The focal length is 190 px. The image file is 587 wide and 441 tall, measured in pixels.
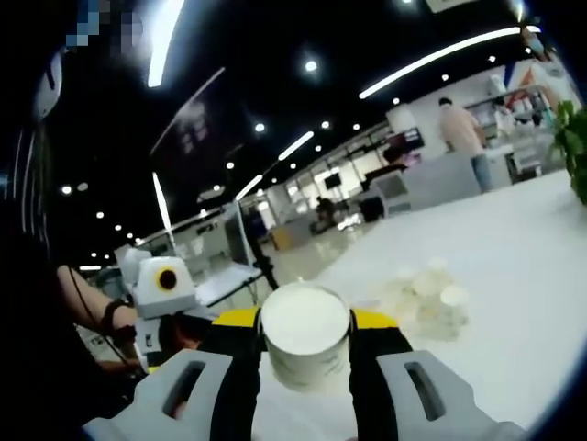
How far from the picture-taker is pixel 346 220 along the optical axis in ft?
17.06

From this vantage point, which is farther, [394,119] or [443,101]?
[394,119]

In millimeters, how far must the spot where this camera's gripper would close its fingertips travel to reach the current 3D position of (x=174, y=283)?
162

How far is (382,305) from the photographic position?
29.6 cm

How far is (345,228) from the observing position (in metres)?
5.12

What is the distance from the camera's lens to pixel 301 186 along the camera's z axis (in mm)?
5371

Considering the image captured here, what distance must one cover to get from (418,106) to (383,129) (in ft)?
4.18

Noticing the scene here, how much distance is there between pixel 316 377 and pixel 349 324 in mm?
42

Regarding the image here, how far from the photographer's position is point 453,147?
1.60 meters

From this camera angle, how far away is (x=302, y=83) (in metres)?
2.56

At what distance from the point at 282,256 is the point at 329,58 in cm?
455.3

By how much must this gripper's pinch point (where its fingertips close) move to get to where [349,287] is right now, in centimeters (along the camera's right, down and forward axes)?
(13.5, 14.5, 45.5)

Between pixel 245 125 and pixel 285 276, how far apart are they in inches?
129.30

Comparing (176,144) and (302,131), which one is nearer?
(176,144)

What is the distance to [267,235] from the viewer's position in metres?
5.49

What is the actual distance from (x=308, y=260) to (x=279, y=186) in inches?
96.27

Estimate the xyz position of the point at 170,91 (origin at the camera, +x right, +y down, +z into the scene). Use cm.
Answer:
(-166.0, -164.1, 156.3)

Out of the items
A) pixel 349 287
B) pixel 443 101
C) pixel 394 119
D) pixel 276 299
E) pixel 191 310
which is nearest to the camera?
pixel 276 299

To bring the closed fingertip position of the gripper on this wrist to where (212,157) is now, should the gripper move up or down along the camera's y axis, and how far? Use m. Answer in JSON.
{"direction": "up", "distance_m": 0.279}

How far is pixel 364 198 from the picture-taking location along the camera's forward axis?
14.701 feet

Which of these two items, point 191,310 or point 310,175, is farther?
point 310,175

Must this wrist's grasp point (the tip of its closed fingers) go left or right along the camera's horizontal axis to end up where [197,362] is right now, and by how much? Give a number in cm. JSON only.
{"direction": "left", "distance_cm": 4.9}

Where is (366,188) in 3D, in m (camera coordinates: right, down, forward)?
(1.617, -0.897, 4.803)

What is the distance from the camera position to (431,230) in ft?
2.22

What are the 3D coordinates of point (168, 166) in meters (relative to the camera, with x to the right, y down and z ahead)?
(-0.596, -0.250, 0.680)

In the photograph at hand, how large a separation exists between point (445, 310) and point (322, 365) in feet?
0.77

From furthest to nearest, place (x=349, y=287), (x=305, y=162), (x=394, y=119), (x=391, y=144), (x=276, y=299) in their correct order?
(x=305, y=162) → (x=394, y=119) → (x=391, y=144) → (x=349, y=287) → (x=276, y=299)
